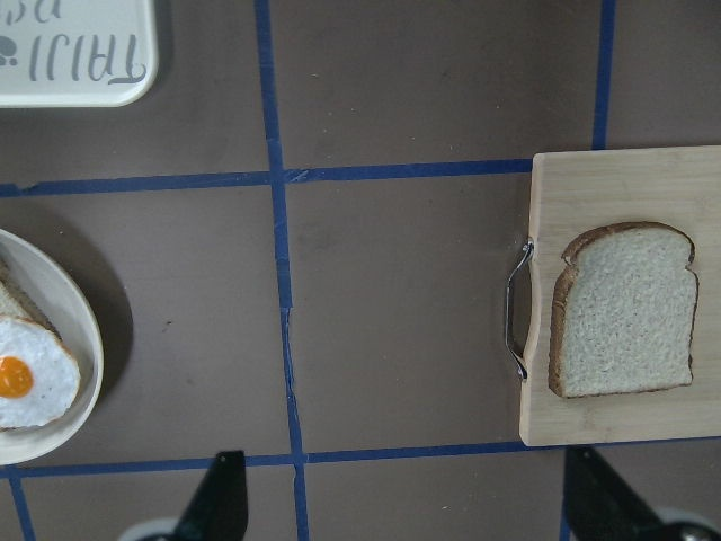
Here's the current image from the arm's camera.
[request] the 3d offset from hand to the bread seen at 626,286 in hand frame
[m] Use signs: + is right and up and forward.
[reply] (+0.183, +0.020, +0.232)
